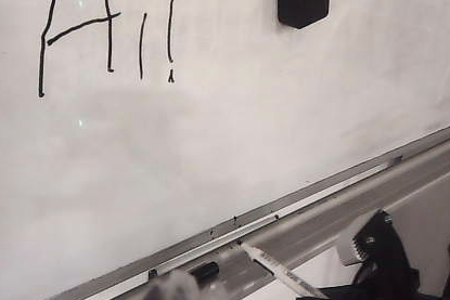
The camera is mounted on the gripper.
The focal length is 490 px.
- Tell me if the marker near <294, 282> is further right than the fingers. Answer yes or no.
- Yes
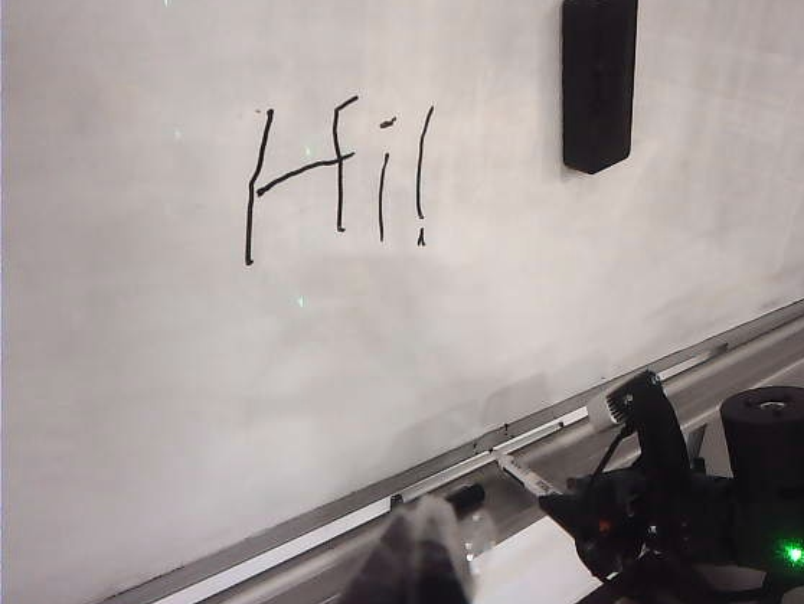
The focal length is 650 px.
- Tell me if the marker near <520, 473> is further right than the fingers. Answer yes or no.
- Yes
